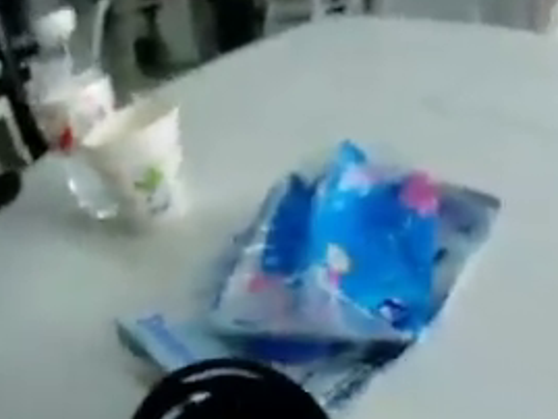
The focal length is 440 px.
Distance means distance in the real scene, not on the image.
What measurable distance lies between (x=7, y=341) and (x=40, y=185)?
256 mm

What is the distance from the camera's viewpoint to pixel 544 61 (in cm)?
59.8

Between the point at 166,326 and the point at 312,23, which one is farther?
the point at 312,23

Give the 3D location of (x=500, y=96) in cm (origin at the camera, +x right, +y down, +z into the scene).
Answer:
(25.8, -14.4, 46.7)

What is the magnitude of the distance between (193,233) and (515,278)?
0.218m

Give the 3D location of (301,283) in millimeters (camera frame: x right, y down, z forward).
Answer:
(9, 31, 182)

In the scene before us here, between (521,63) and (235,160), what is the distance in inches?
19.17

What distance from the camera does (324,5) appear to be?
2787 millimetres

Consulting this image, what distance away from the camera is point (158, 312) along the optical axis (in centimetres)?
25.2

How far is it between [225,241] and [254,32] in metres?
3.314

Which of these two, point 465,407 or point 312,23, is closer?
point 465,407

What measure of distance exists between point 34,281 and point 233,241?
16.6 cm

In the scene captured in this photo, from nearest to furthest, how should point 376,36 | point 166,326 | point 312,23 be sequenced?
point 166,326 < point 376,36 < point 312,23

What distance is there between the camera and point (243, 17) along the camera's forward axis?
10.662 ft

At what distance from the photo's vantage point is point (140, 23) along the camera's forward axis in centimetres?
415.1

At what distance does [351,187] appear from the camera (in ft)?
0.868

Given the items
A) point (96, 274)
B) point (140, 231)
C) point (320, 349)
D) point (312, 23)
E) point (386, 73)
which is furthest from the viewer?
point (312, 23)

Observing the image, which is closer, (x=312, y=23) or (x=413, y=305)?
(x=413, y=305)

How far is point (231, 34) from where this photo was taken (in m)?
3.382

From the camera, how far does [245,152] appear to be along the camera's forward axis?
414 mm

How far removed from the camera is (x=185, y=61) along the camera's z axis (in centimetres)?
407.8

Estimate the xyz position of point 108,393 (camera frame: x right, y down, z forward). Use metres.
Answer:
(-0.093, 0.093, 0.205)

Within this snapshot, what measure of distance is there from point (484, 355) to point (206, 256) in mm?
184
